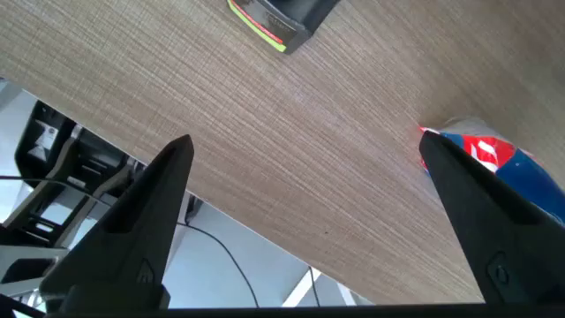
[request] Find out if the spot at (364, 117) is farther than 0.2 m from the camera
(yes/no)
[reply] Yes.
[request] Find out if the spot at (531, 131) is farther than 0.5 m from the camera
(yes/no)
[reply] No.
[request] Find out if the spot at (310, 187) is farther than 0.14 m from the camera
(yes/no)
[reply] Yes.
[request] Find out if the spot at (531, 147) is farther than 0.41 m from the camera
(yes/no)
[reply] No.
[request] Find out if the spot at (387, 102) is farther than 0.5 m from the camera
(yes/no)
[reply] No.
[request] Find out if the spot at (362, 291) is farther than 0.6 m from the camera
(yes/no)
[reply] No.
